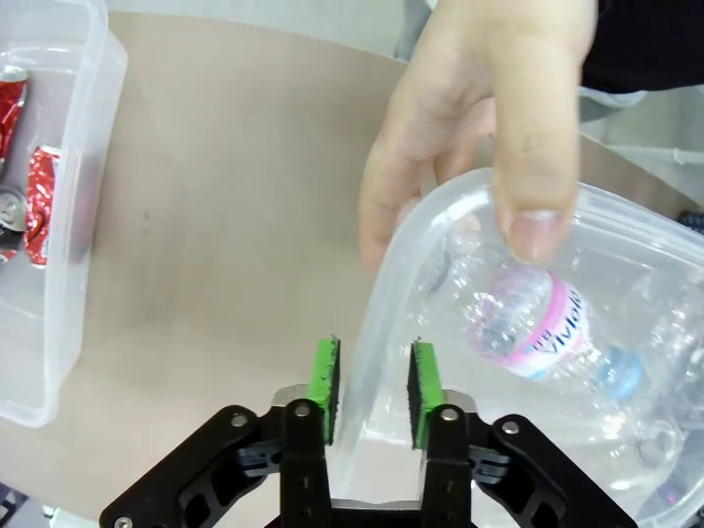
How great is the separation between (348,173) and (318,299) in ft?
0.357

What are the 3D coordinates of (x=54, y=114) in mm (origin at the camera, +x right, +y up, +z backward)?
(-264, 137, -264)

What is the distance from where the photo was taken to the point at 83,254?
0.295 meters

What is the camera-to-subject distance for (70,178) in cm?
20.3

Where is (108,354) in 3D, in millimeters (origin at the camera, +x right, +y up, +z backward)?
(-234, -82, -329)

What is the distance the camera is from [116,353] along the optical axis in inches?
12.97

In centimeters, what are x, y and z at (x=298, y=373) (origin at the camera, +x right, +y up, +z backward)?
(-4.9, -9.5, -35.5)

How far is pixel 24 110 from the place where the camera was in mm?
256

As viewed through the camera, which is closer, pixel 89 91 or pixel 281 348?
pixel 89 91

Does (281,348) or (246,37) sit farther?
(281,348)

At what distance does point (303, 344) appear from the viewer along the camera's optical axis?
0.348m

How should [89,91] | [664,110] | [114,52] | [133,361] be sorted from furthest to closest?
[664,110]
[133,361]
[114,52]
[89,91]

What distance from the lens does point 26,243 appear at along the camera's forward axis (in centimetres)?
24.9

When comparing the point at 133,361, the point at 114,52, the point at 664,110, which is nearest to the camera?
the point at 114,52

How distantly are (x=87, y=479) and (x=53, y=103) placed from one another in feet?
1.382

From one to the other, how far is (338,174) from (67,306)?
26.2 cm

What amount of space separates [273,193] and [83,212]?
0.545 ft

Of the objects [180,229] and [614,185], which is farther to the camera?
[614,185]

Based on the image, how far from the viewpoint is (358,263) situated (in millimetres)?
335

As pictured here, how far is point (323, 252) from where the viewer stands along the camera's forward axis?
328 mm

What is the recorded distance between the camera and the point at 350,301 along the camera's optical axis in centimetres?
34.3

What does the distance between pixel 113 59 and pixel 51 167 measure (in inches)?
3.96

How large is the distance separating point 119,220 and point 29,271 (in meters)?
0.121
